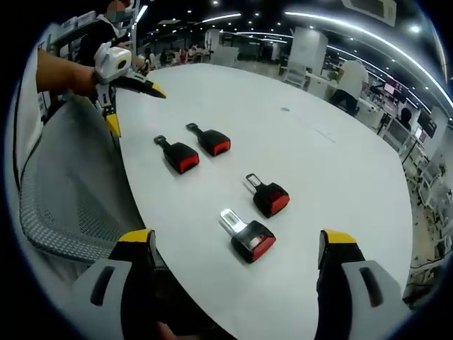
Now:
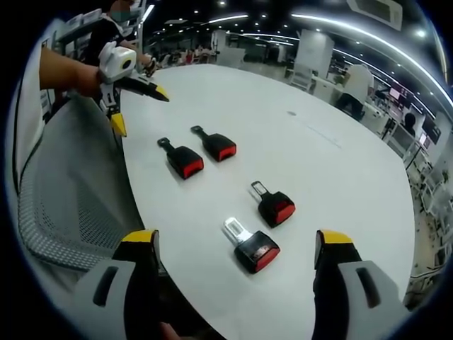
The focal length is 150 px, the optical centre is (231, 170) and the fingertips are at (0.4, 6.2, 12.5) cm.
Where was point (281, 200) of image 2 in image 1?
[275, 191]
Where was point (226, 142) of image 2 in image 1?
[220, 138]
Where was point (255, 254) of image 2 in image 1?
[251, 243]
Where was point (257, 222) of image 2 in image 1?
[252, 212]
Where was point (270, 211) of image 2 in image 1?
[265, 201]
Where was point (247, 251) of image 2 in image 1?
[243, 240]
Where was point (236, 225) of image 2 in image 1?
[232, 216]
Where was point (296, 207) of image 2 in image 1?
[291, 198]
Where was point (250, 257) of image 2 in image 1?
[246, 246]
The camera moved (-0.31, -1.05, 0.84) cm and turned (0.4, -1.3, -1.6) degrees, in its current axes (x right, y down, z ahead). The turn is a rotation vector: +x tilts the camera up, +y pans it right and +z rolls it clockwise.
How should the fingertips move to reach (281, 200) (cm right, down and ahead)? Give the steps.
Match in image 1: (275, 191)
Lens distortion: small
With the camera's turn undone = (275, 191) rotated by (-0.4, 1.3, 1.6) degrees = (278, 193)
Parallax in y = 193 - 200 = -7 px, too small to triangulate
Depth ≈ 23.8 cm
Right of the camera ≈ 8.4 cm
Down from the camera ≈ 5.0 cm
From the fingertips = (right, down, depth) - fingertips = (8.4, 5.0, 23.8) - (0.4, 6.2, 12.5) = (8.0, -1.2, 11.3) cm
Would closing now pinch that exact spot? no
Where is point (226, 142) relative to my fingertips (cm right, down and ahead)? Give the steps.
Match in image 1: (220, 138)
Lens distortion: small
With the camera's turn undone = (220, 138) rotated by (-0.4, 1.3, 1.6) degrees = (224, 139)
Parallax in y = 139 - 142 = -3 px, too small to triangulate
Depth ≈ 33.0 cm
Right of the camera = (x - centre x) × depth / focal length = (226 - 231) × 33.0 / 150 = -1.1 cm
Down from the camera = (y - centre y) × depth / focal length = (142 - 170) × 33.0 / 150 = -6.2 cm
From the fingertips = (right, down, depth) - fingertips = (-1.1, -6.2, 33.0) - (0.4, 6.2, 12.5) = (-1.5, -12.4, 20.5) cm
Would closing now pinch that exact spot? no
